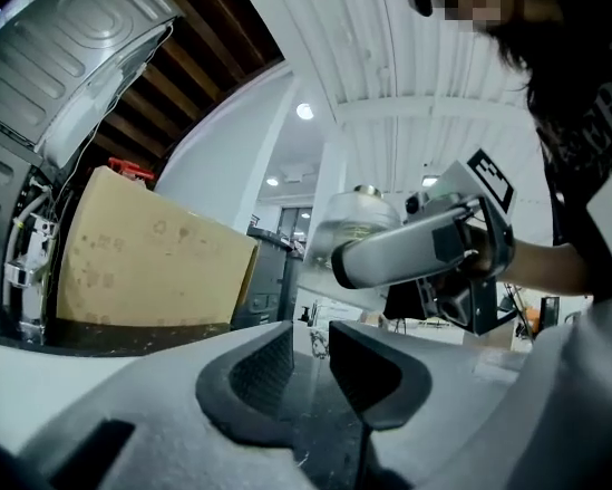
**How much distance lies between the bottle at pixel x=360, y=209 and the spot at pixel x=234, y=238, point to point?**
about 19.7 inches

**What's the depth to the bottle at pixel x=360, y=209?**
about 4.1 inches

**Distance between the spot at pixel x=299, y=182 and the spot at pixel x=175, y=150 please**
about 100.8 inches

**Which has more distance from the camera: the spot at pixel x=175, y=150 or the spot at pixel x=234, y=238?**
the spot at pixel x=175, y=150

**How long would a straight line from the spot at pixel x=298, y=342 to the spot at pixel x=330, y=119 be?**
about 79.0 inches

